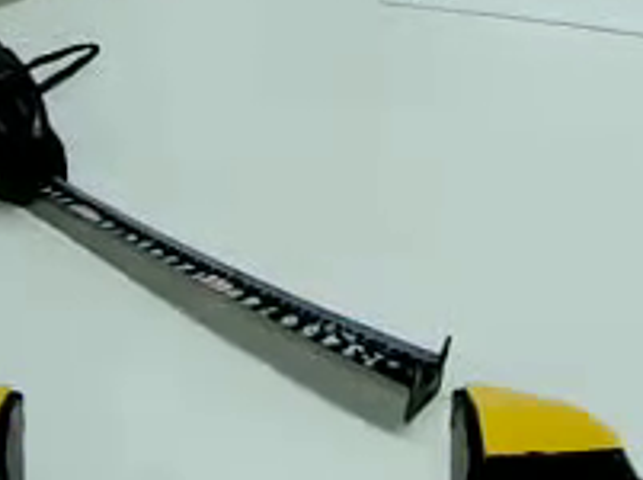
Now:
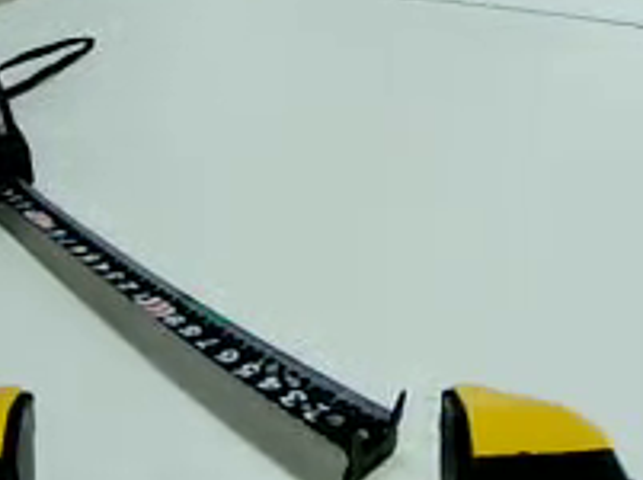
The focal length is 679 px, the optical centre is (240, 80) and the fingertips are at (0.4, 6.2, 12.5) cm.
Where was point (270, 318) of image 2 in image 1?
[318, 291]
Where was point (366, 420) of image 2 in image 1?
[417, 363]
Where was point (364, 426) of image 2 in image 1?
[416, 368]
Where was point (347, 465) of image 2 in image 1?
[408, 399]
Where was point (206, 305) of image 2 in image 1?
[259, 279]
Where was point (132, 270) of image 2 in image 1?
[185, 253]
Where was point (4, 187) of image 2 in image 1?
[43, 184]
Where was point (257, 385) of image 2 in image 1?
[320, 342]
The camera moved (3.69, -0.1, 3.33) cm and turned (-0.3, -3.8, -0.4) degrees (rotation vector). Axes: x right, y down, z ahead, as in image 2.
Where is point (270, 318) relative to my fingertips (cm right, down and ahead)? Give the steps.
Same point in image 1: (318, 291)
Lens distortion: small
Without the rotation = (318, 291) rotated by (0.3, 3.8, 0.4) degrees = (362, 290)
Parallax in x = 362 - 270 = 92 px
Pixels from centre = 362 - 240 = 122 px
Depth = (focal length * move right - pixels from centre * move ahead) / parallax = (679 * 3.69 - 122 * 3.33) / 92 = (2505.51 - 406.26) / 92 = 2099.25 / 92 = 22.8 cm
Right of the camera ~ 1.0 cm
Down from the camera ~ 8.4 cm
From the fingertips = (right, down, depth) - fingertips = (1.0, 8.4, 22.8) - (0.4, 6.2, 12.5) = (0.6, 2.2, 10.3) cm
Between the fingers? no
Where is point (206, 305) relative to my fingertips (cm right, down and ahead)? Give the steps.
Same point in image 1: (259, 279)
Lens distortion: small
Without the rotation = (259, 279) rotated by (0.3, 3.8, 0.4) degrees = (303, 276)
Parallax in x = 303 - 206 = 97 px
Pixels from centre = 303 - 240 = 63 px
Depth = (focal length * move right - pixels from centre * move ahead) / parallax = (679 * 3.69 - 63 * 3.33) / 97 = (2505.51 - 209.79) / 97 = 2295.72 / 97 = 23.7 cm
Right of the camera ~ -1.2 cm
Down from the camera ~ 8.2 cm
From the fingertips = (right, down, depth) - fingertips = (-1.2, 8.2, 23.7) - (0.4, 6.2, 12.5) = (-1.6, 2.0, 11.2) cm
Between the fingers? no
